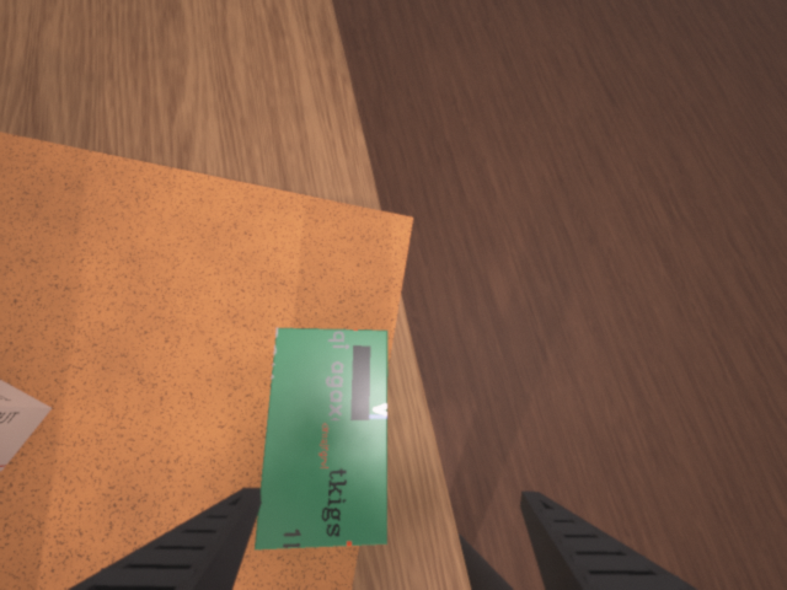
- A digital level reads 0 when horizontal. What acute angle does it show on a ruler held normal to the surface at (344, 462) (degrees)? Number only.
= 90
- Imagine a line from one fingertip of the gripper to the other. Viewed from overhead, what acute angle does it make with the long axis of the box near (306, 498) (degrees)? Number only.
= 89
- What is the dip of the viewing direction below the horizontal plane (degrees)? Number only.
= 70
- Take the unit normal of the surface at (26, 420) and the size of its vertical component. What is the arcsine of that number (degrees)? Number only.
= 0
